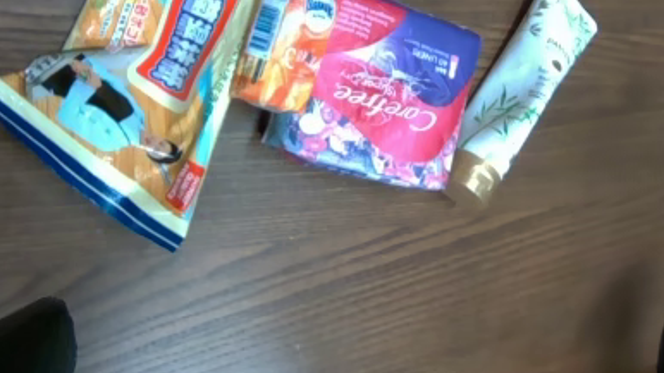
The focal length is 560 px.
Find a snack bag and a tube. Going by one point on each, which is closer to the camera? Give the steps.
Snack bag: pixel (116, 103), depth ≈ 31.9 cm
Tube: pixel (554, 33), depth ≈ 46.5 cm
Comparison: 31.9 < 46.5
Answer: snack bag
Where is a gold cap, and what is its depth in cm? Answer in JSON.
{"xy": [475, 176], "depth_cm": 41.7}
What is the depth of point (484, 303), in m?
0.484
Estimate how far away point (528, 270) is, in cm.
50.1
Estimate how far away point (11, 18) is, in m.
0.333
